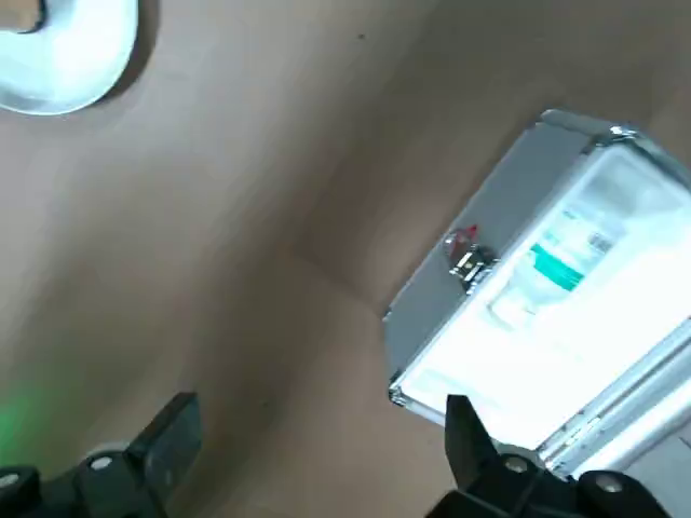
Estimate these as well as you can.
### What's the camera depth reading for the grey plate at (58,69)?
335 millimetres.

### Which one, up or down in the camera frame, makes the tool point straight at the grey plate?
Up.

### Say whether the arm needs to shift left or right to align with the grey plate.
Left.

